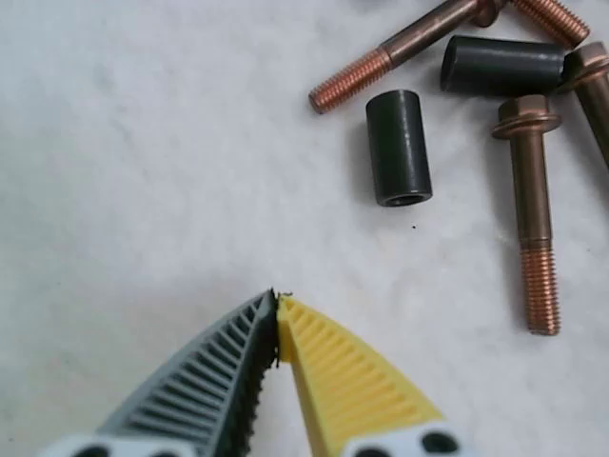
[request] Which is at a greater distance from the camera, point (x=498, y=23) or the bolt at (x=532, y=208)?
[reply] Point (x=498, y=23) is the more distant one.
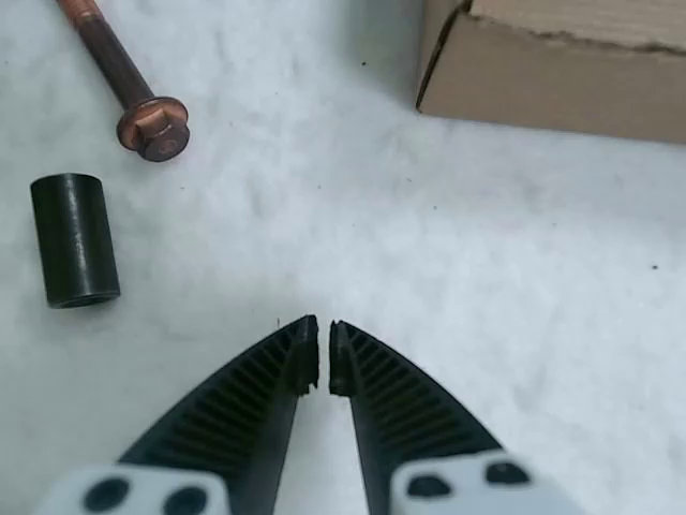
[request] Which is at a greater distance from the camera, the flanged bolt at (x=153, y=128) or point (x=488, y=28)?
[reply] The flanged bolt at (x=153, y=128) is the more distant one.
